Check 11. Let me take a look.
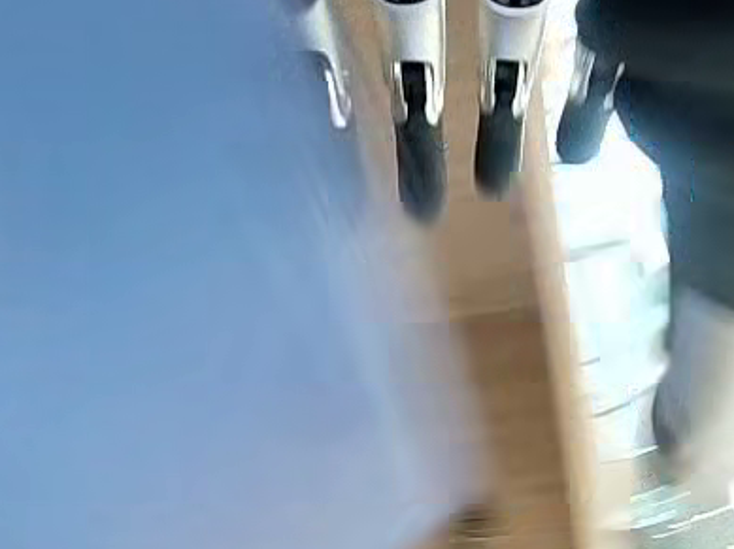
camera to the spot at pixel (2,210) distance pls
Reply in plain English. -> About 14.0 centimetres from the camera.
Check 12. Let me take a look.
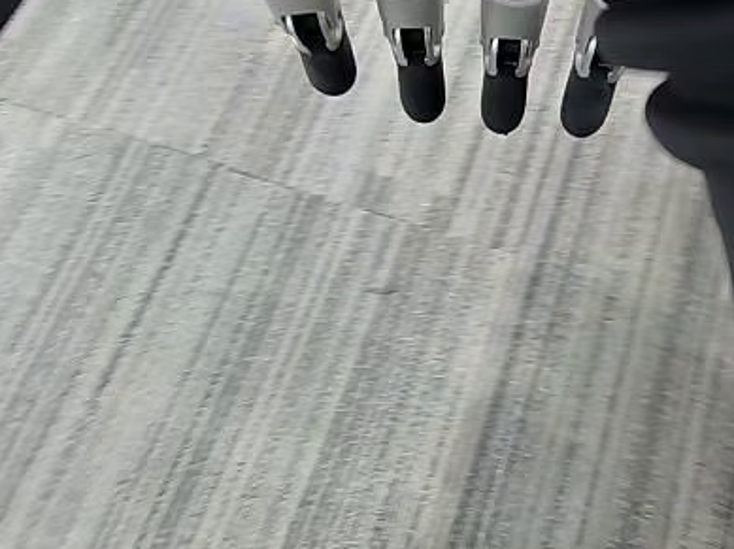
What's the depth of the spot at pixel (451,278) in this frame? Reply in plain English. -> Its depth is about 54.4 centimetres.
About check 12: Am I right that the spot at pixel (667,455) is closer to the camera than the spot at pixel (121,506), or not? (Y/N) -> Y.
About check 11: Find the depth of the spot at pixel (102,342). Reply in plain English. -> Roughly 16.2 centimetres.
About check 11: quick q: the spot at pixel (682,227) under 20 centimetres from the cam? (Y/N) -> Y.
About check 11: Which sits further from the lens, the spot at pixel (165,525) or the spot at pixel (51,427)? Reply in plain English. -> the spot at pixel (165,525)
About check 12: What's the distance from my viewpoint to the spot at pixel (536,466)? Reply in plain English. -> Somewhere near 47.5 centimetres.
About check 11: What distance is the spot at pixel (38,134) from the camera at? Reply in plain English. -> Approximately 13.9 centimetres.
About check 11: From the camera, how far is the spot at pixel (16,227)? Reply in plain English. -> The depth is 14.3 centimetres.
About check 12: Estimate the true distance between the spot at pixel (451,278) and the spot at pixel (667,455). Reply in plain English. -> approx 23.6 centimetres
